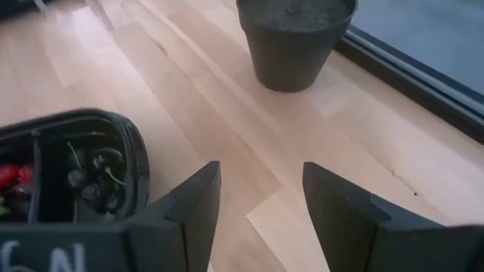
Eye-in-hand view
> Along the approach direction, how far must the gripper still advance to reach the black frame rail seen at (423, 75)? Round it. Answer in a sentence.
The along-axis distance from the fingertips to the black frame rail seen at (423, 75) works out to 21 centimeters.
> left or right for the black frame rail seen at (423, 75)
Answer in a sentence.
From the hand's current position, the black frame rail seen at (423, 75) is to the right.
